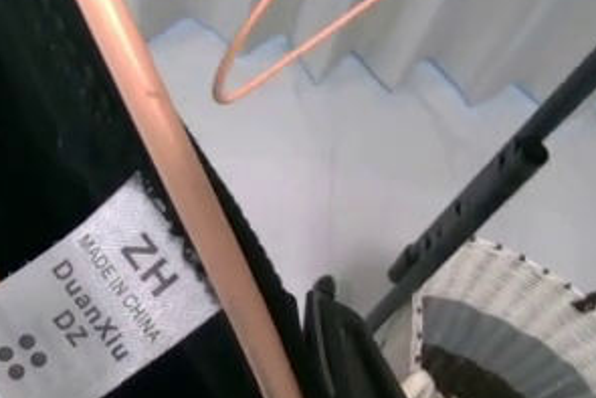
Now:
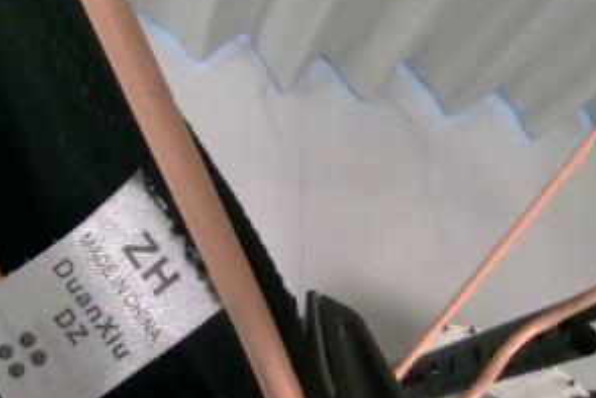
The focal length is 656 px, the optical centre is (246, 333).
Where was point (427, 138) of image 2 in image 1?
[450, 126]
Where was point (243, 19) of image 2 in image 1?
[282, 19]
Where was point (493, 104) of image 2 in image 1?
[514, 95]
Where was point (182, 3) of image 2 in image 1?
[226, 4]
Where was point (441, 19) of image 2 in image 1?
[457, 12]
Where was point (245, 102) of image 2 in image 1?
[281, 93]
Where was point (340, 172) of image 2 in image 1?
[368, 154]
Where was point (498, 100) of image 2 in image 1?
[517, 91]
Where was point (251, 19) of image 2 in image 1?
[287, 19]
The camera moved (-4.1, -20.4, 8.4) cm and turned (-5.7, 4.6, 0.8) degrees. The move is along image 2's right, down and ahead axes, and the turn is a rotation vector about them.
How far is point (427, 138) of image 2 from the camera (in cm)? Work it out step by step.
Match in image 1: (450, 126)
Lens distortion: small
With the camera's turn undone = (450, 126) rotated by (5.7, -4.6, -0.8) degrees = (397, 55)
Shift in y = 55 - 138 = -83 px
Pixels from centre = 55 - 333 = -278 px
Depth = (focal length * move down - pixels from centre * move ahead) / shift = (656 * (-20.4) - (-278) * 8.4) / (-83) = (-13382.4 - (-2335.2)) / (-83) = -11047.2 / (-83) = 133.1 cm
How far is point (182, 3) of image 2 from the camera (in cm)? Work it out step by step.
Match in image 1: (226, 4)
Lens distortion: small
With the camera's turn undone = (226, 4) rotated by (5.7, -4.6, -0.8) degrees = (165, -84)
Shift in y = -84 - 3 = -87 px
Pixels from centre = -84 - 333 = -417 px
Depth = (focal length * move down - pixels from centre * move ahead) / shift = (656 * (-20.4) - (-417) * 8.4) / (-87) = (-13382.4 - (-3502.8)) / (-87) = -9879.6 / (-87) = 113.6 cm
